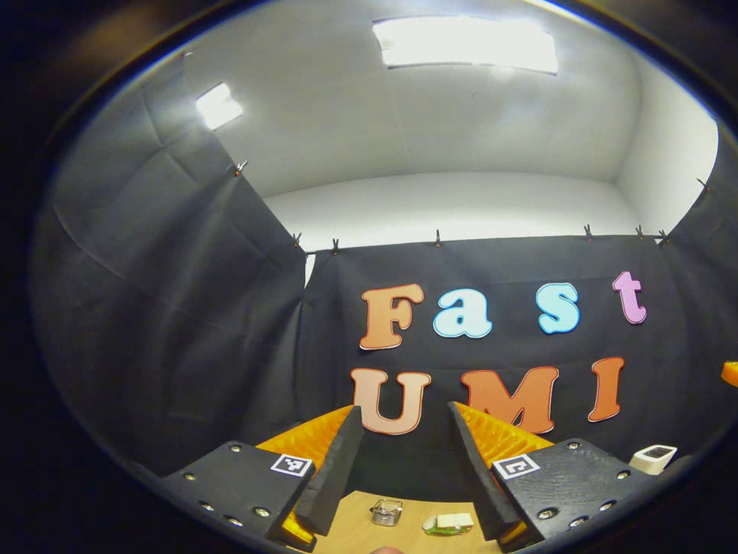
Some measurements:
Which of these two is further from the camera: the surface at (592, 402), the surface at (533, 276)? -> the surface at (533, 276)
Which of these two is further from the camera: the surface at (402, 332), the surface at (568, 171)? -> the surface at (568, 171)
Which of these two is further from the camera: the surface at (310, 289), the surface at (565, 278)? -> the surface at (310, 289)
Depth of the surface at (576, 271) from the viewer? -> 0.818 metres
